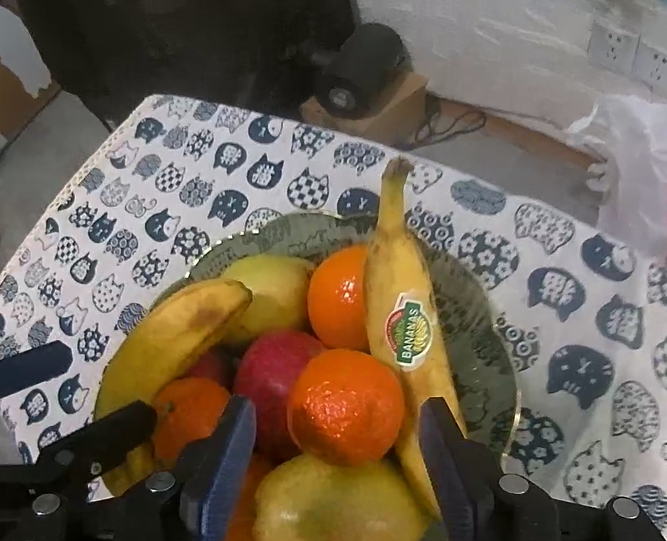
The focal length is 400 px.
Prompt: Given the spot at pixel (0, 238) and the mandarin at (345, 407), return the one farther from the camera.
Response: The spot at pixel (0, 238)

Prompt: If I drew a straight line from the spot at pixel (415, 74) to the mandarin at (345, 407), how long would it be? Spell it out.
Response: Thirty-three inches

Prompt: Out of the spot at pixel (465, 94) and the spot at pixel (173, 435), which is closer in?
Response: The spot at pixel (173, 435)

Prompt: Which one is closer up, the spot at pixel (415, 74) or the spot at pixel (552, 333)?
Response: The spot at pixel (552, 333)

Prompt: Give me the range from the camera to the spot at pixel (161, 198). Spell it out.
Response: Fifteen inches

